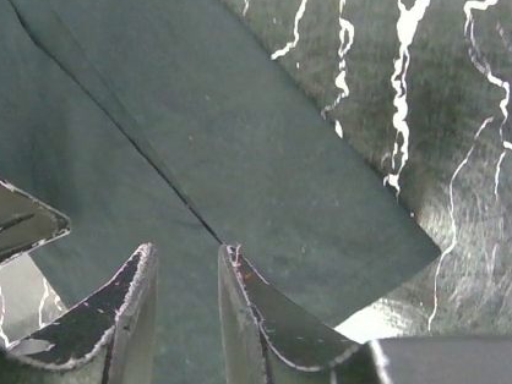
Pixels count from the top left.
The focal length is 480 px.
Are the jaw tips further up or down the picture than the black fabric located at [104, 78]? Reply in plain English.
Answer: The jaw tips are further down in the picture.
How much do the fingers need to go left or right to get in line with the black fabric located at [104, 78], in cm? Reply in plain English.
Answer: The side-to-side move that centers the gripper on the black fabric is 7 centimetres left.
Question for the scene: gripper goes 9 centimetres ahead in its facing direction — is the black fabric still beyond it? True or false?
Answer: true
